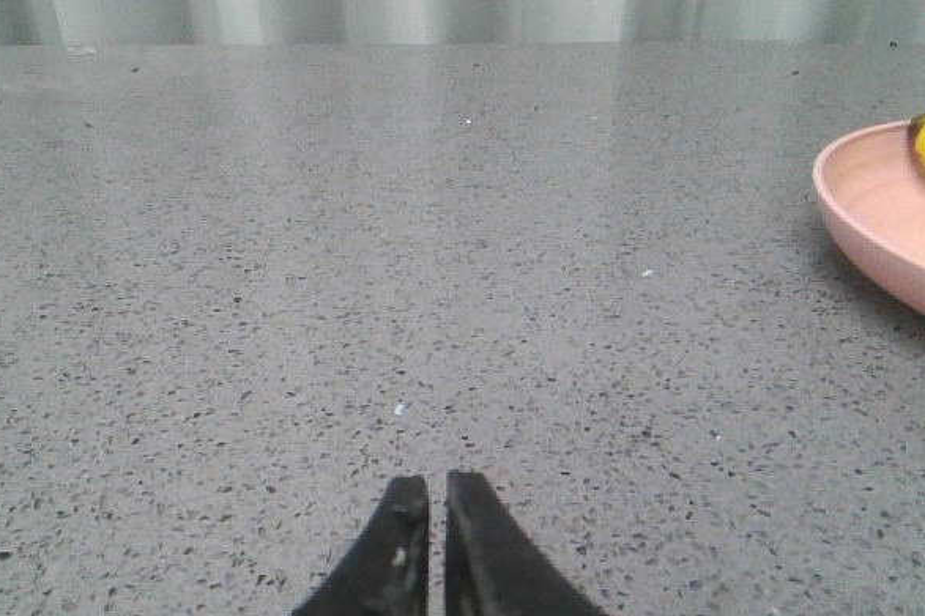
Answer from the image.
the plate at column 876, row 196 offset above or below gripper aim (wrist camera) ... 1.7 cm up
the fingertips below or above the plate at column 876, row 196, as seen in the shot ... Below
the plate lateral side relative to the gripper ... Right
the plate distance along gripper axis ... 22.4 cm
